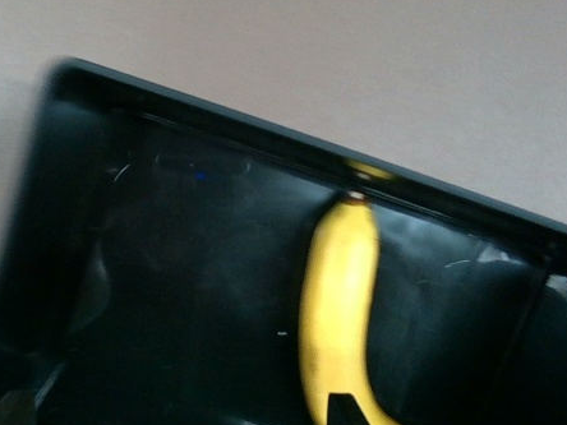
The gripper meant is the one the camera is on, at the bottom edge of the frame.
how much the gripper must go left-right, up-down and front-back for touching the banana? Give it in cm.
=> 8.7 centimetres to the right, 0.2 centimetres up and 12.7 centimetres forward
